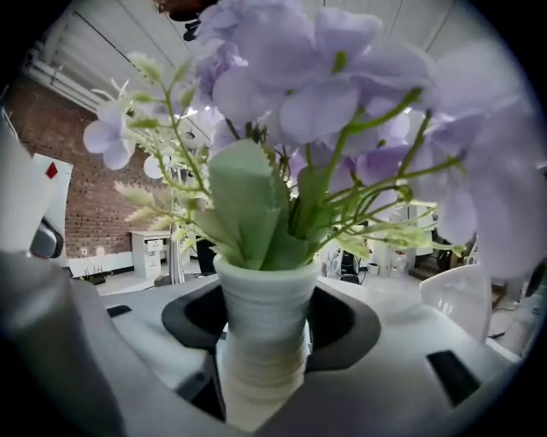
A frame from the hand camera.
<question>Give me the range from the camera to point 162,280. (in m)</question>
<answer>Roughly 0.33 m.</answer>
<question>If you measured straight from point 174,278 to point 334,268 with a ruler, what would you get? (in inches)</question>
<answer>Roughly 67 in.</answer>
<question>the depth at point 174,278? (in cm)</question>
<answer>Roughly 33 cm.</answer>
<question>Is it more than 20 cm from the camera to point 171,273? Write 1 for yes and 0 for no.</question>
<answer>1</answer>
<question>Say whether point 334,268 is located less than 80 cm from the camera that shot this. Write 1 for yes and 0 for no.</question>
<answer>0</answer>
